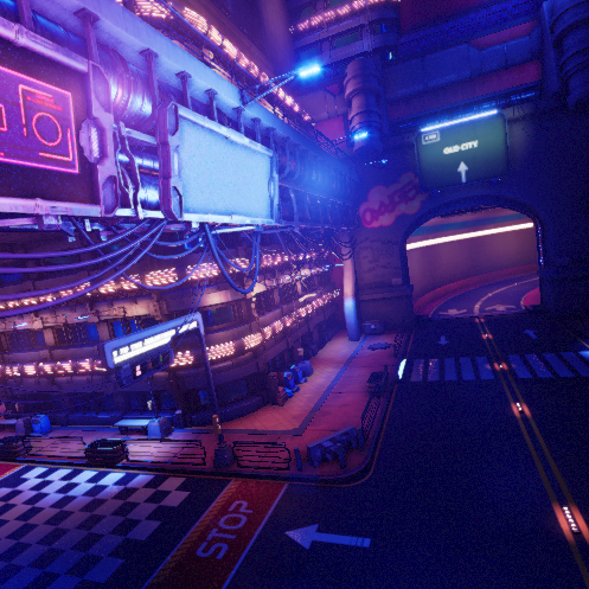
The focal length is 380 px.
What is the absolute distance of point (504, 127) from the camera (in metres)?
32.5

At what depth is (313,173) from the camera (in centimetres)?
2417

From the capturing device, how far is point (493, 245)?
6387 cm

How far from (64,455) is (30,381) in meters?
8.46

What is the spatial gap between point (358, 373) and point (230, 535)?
1579 centimetres

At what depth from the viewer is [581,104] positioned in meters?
29.0

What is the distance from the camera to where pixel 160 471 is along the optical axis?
724 inches

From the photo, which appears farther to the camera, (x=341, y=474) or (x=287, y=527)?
(x=341, y=474)

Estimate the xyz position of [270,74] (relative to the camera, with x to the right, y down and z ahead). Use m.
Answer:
(-2.16, -20.58, 35.98)

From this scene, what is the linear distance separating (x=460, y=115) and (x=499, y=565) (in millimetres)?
37294

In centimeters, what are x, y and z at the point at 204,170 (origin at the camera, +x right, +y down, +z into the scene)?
(-279, -387, 1197)

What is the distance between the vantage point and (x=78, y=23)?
9.13 meters

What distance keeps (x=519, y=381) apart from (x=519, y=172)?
2053 cm

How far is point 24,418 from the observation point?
2615 centimetres

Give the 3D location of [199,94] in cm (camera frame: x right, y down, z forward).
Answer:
(-333, -706, 1364)

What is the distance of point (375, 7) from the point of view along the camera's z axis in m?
44.4

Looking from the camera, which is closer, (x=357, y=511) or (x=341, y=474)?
(x=357, y=511)

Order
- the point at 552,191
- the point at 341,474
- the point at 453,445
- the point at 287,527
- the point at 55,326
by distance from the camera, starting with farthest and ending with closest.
the point at 552,191
the point at 55,326
the point at 453,445
the point at 341,474
the point at 287,527

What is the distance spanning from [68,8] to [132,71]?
1810 mm

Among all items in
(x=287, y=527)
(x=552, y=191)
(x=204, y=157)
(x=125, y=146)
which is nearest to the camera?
(x=125, y=146)

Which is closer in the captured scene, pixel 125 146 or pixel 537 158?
pixel 125 146

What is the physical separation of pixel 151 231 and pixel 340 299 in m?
33.0

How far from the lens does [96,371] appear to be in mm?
23604
